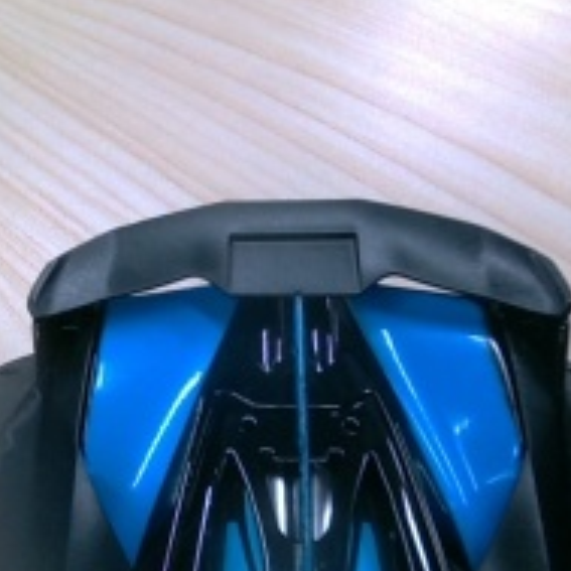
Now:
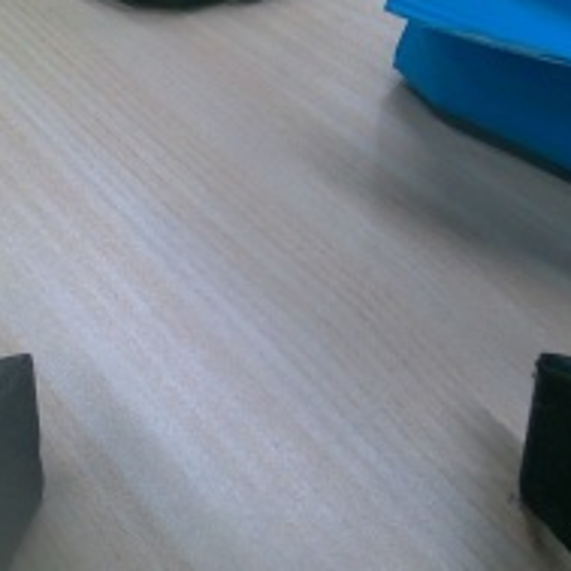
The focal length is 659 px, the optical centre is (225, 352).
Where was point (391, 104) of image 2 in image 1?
out of view
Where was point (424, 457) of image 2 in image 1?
out of view
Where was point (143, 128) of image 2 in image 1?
out of view
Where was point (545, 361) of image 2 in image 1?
on the gripper
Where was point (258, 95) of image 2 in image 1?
out of view
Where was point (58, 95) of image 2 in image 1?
out of view
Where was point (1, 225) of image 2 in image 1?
out of view
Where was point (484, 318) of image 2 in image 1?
out of view
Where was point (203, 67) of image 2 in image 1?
out of view
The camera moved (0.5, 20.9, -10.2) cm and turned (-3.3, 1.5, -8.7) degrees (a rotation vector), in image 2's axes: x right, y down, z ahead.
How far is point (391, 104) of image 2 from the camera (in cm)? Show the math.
In image 1: out of view, so can't triangulate
Depth ~ 14.6 cm
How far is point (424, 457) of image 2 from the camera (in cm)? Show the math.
In image 1: out of view, so can't triangulate
Depth ~ 10.5 cm
